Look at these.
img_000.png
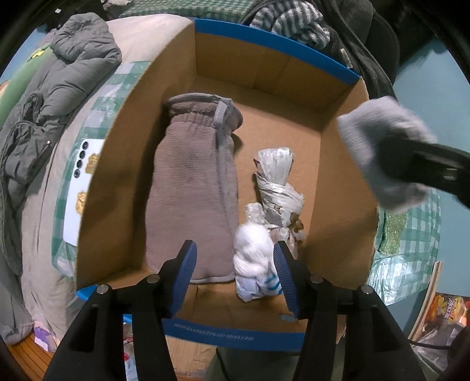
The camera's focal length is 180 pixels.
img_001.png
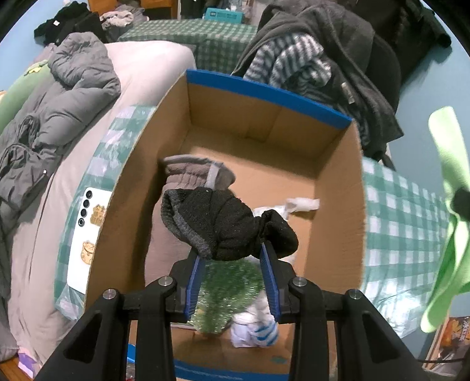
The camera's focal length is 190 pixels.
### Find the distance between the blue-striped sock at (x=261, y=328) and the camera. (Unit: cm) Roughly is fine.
16cm

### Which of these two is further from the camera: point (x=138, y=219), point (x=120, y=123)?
Point (x=120, y=123)

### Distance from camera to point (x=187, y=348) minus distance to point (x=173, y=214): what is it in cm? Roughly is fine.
3cm

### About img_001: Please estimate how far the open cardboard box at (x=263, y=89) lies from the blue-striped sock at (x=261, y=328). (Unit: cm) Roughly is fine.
26cm

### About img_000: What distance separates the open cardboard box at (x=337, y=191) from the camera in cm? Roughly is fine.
19cm

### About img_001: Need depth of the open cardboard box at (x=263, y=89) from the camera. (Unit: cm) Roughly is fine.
20cm

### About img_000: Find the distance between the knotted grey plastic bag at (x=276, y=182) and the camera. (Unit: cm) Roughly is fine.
19cm

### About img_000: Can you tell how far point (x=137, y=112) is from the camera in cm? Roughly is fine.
13cm

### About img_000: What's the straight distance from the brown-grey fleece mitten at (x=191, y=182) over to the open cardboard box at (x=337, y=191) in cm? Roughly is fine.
16cm

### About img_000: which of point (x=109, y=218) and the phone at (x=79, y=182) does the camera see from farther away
The phone at (x=79, y=182)

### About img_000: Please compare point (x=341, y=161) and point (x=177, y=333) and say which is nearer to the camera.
Point (x=177, y=333)

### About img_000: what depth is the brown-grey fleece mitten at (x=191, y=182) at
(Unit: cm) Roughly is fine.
18cm

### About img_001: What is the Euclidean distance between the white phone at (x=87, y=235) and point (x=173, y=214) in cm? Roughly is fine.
20cm

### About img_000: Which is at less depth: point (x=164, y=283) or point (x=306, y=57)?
Point (x=164, y=283)

